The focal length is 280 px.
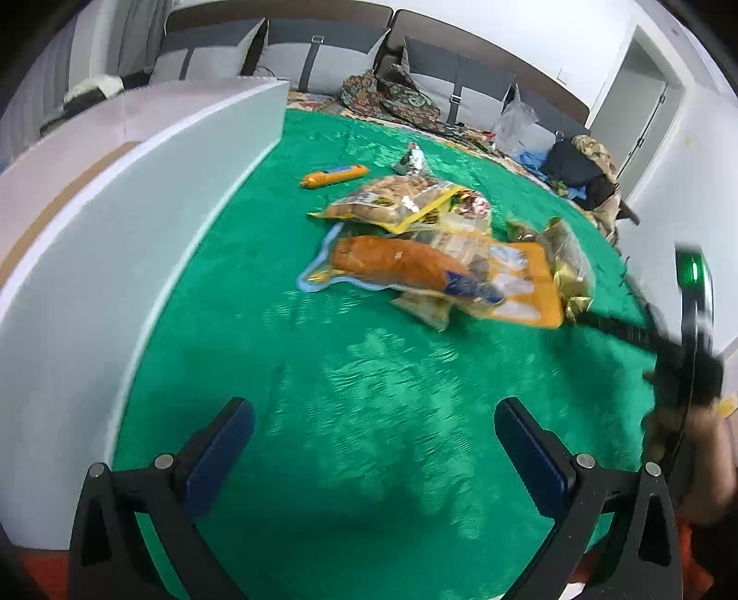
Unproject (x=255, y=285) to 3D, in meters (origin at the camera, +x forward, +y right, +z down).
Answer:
(0.182, -0.079, -0.021)

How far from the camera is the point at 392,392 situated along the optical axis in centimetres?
16.2

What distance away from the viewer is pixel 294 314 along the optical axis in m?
0.18

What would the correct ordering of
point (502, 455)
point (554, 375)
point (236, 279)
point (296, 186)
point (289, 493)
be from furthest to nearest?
1. point (296, 186)
2. point (554, 375)
3. point (236, 279)
4. point (502, 455)
5. point (289, 493)

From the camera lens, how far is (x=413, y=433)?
0.491ft

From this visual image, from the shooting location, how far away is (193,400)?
12.6 cm

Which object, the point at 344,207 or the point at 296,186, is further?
the point at 296,186

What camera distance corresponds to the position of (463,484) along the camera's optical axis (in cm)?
13.6

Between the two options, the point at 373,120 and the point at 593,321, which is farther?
the point at 373,120

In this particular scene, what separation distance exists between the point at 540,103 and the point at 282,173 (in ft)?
5.00

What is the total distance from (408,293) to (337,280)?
51 mm

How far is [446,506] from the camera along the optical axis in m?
0.13

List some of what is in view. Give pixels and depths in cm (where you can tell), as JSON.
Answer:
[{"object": "white box wall", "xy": [139, 240], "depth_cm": 11.1}, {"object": "clear gold-trimmed bag", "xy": [568, 263]}, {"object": "silver wrapper", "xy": [413, 159], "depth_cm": 32.5}, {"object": "orange bread-like pack", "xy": [401, 266], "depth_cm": 18.4}, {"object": "green cloth", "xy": [369, 393], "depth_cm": 15.8}, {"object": "yellow-edged bag", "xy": [397, 203], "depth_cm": 22.7}]

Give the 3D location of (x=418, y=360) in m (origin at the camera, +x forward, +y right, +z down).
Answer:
(0.181, 0.030, 0.028)

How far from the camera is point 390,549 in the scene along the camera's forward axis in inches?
4.19

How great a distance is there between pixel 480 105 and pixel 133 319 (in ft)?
4.85

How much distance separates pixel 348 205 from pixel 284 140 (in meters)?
0.24

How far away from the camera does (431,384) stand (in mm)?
172
